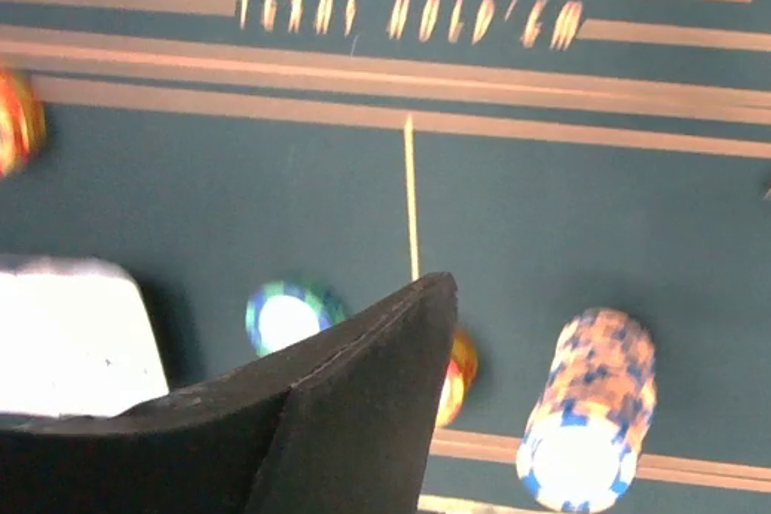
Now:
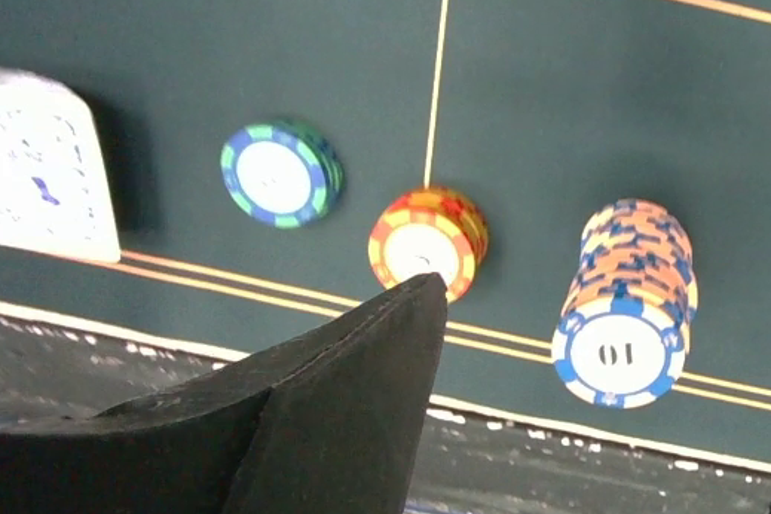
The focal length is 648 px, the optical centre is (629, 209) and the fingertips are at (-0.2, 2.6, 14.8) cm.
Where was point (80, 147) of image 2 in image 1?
[131, 320]
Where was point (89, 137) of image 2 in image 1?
[138, 307]
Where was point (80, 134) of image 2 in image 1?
[130, 310]
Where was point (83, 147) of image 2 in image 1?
[134, 317]
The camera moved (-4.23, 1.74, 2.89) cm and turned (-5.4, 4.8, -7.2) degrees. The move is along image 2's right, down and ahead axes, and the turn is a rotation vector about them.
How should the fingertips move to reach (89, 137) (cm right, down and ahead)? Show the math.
In image 1: (138, 307)
Lens distortion: small
Without the rotation = (138, 307) rotated by (5.4, -4.8, 7.2) degrees = (44, 180)
Shift in x = 44 - 89 = -45 px
Pixels from centre = 44 - 629 = -585 px
Depth = (focal length * move right - pixels from centre * move ahead) / shift = (648 * (-4.23) - (-585) * 2.89) / (-45) = (-2741.04 - (-1690.65)) / (-45) = -1050.39 / (-45) = 23.3 cm
Right of the camera: about -19.7 cm
Down from the camera: about -2.6 cm
From the fingertips = (right, down, depth) - fingertips = (-19.7, -2.6, 23.3) - (-0.2, 2.6, 14.8) = (-19.5, -5.2, 8.5) cm
Between the fingers? no
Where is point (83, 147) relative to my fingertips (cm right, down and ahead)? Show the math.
In image 1: (134, 317)
Lens distortion: small
Without the rotation = (134, 317) rotated by (5.4, -4.8, 7.2) degrees = (39, 190)
Shift in x = 39 - 83 = -44 px
Pixels from centre = 39 - 629 = -590 px
Depth = (focal length * move right - pixels from centre * move ahead) / shift = (648 * (-4.23) - (-590) * 2.89) / (-44) = (-2741.04 - (-1705.1)) / (-44) = -1035.94 / (-44) = 23.5 cm
Right of the camera: about -20.2 cm
Down from the camera: about -2.3 cm
From the fingertips = (right, down, depth) - fingertips = (-20.2, -2.3, 23.5) - (-0.2, 2.6, 14.8) = (-20.0, -4.9, 8.7) cm
Between the fingers? no
